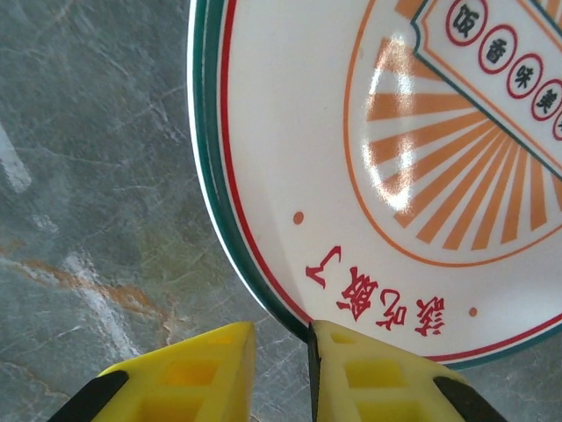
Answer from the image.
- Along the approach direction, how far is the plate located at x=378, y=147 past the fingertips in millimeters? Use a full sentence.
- In the gripper's forward direction, the gap from the tips to the plate located at x=378, y=147 measures 14 millimeters.
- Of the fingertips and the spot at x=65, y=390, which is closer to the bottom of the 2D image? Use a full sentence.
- The spot at x=65, y=390 is closer to the bottom edge than the fingertips.
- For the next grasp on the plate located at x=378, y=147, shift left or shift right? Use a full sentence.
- With the gripper as reference, the plate located at x=378, y=147 sits to the right.
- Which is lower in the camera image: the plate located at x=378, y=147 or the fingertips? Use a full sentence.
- In the camera image, the fingertips appear lower than the plate located at x=378, y=147.
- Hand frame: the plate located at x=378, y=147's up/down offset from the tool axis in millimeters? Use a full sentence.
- In the gripper frame, the vertical correction needed to align with the plate located at x=378, y=147 is 49 millimeters up.
